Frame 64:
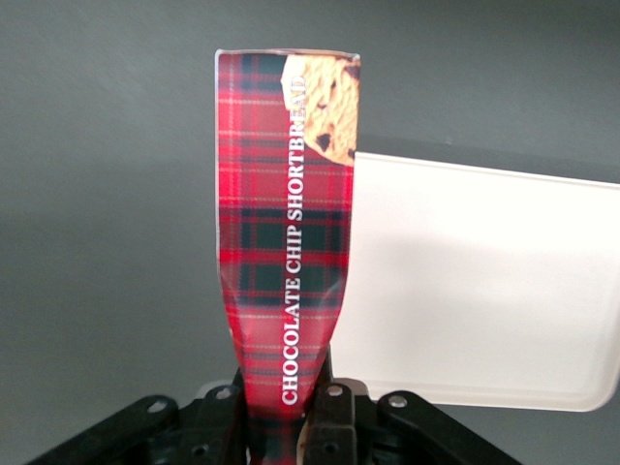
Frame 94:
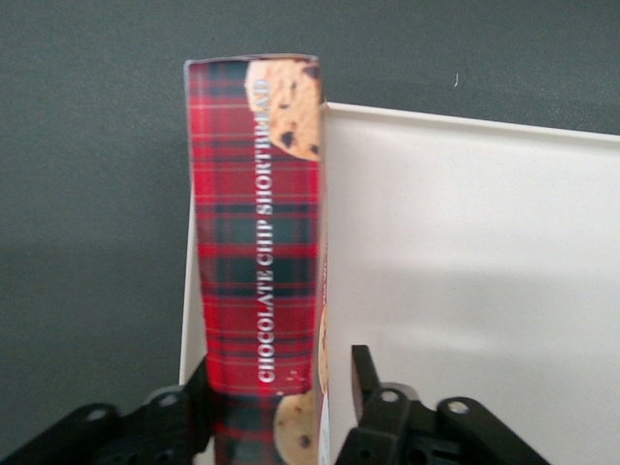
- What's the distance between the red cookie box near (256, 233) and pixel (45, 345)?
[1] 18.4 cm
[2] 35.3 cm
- [1]
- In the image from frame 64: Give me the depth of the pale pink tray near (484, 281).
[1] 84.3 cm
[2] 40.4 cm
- [2]
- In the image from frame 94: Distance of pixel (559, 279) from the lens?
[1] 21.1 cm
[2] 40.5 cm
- [1]
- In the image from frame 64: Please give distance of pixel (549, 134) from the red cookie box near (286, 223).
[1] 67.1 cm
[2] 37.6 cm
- [2]
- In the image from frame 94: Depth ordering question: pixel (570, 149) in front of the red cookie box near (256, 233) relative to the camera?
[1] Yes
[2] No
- [2]
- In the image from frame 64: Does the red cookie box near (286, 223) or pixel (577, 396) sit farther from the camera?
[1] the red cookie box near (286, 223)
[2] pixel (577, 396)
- [2]
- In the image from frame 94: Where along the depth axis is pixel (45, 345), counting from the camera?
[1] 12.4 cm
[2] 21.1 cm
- [2]
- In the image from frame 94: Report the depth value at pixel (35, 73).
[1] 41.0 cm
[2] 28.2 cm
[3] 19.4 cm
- [3]
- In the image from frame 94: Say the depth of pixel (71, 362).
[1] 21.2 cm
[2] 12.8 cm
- [1]
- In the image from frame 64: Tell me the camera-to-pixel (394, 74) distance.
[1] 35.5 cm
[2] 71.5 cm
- [1]
